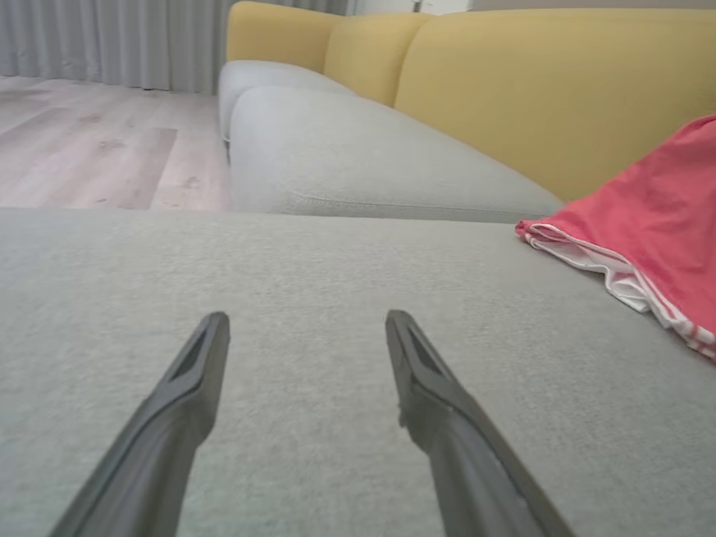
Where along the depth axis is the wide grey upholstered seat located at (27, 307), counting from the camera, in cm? The wide grey upholstered seat located at (27, 307) has a depth from the camera of 19.6 cm.
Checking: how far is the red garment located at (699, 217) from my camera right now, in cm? The red garment located at (699, 217) is at a depth of 34.2 cm.
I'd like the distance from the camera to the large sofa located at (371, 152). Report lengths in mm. The depth of the large sofa located at (371, 152) is 726 mm.
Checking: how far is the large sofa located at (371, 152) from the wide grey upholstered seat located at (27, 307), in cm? Going straight from the large sofa located at (371, 152) to the wide grey upholstered seat located at (27, 307) covers 61.0 cm.
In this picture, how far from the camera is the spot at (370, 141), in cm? Looking through the camera, the spot at (370, 141) is about 78.5 cm away.
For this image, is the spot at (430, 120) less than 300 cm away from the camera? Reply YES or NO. YES
